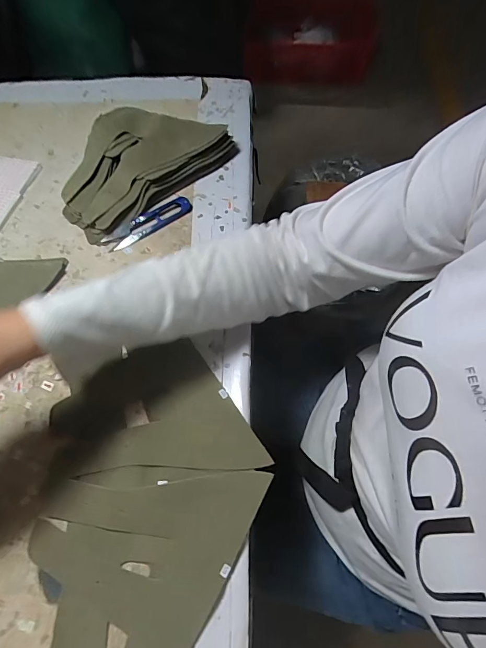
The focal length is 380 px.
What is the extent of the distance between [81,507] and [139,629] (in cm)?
9.6

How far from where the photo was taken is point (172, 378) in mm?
348

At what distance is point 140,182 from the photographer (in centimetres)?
41.8

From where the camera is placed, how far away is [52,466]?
1.055 ft

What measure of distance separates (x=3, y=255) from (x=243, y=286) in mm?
291

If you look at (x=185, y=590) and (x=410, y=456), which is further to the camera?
(x=185, y=590)

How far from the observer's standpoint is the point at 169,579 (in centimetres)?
28.1

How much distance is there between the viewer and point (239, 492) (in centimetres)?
30.6

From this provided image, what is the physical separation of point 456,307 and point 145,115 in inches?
16.42

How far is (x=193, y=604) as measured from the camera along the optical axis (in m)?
0.276

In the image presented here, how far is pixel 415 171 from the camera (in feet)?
0.793

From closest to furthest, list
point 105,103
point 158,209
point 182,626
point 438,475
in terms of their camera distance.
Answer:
point 438,475, point 182,626, point 158,209, point 105,103

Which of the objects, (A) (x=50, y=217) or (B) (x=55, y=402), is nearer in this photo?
(B) (x=55, y=402)

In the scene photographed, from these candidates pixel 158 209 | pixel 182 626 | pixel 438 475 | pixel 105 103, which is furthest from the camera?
pixel 105 103

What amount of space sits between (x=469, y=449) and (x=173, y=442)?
219 mm

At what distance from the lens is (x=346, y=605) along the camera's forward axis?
443 mm

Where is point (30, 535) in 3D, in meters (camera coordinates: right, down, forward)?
(-0.169, 0.168, 0.301)

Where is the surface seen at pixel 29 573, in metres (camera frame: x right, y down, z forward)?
(-0.164, 0.191, 0.290)

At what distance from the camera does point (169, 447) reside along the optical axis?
31.9cm

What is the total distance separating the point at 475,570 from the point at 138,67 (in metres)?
2.236

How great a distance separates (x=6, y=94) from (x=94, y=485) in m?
0.553

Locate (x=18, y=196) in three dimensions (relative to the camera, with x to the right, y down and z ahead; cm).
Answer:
(-26.7, -15.2, 45.0)

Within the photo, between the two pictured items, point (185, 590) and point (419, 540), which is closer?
point (419, 540)
